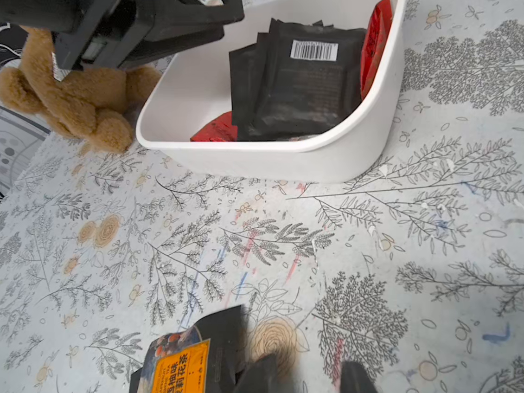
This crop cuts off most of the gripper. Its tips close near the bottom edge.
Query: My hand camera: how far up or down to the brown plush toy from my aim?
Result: up: 0.8 in
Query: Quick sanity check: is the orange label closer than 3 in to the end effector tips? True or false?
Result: false
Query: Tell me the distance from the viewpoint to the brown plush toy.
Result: about 15.0 in
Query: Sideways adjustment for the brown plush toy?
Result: left: 10.9 in
